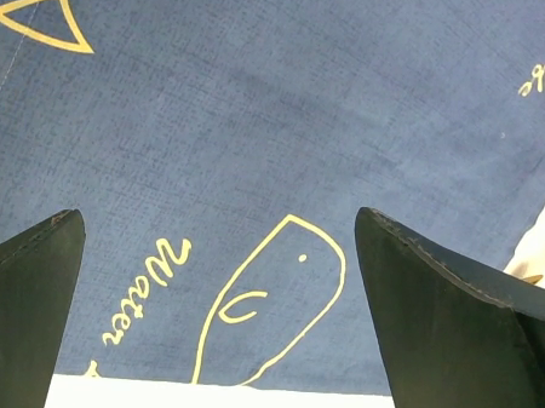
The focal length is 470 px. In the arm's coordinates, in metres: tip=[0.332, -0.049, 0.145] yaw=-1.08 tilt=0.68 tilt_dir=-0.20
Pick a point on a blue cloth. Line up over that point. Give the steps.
Blue cloth: pixel (322, 58)
Going straight down, the gripper lands at: (113, 122)
Error right in the picture ≈ 0.135 m
Error up in the picture ≈ 0.024 m
Picture right, in the arm's axes = (cos(yaw), sin(yaw)) = (cos(-1.08), sin(-1.08)) = (0.471, -0.882)
Picture up, in the arm's axes = (-sin(yaw), cos(yaw)) = (0.882, 0.471)
Move = error right · picture right + error up · picture up = 0.135 · (0.471, -0.882) + 0.024 · (0.882, 0.471) = (0.085, -0.108) m
Target = tip + move = (0.332, -0.049) + (0.085, -0.108) = (0.417, -0.157) m
Length of the move = √(0.085² + (-0.108)²) = 0.137 m
Lined up to begin with (within 0.02 m)? 0.137 ≥ 0.02, so no
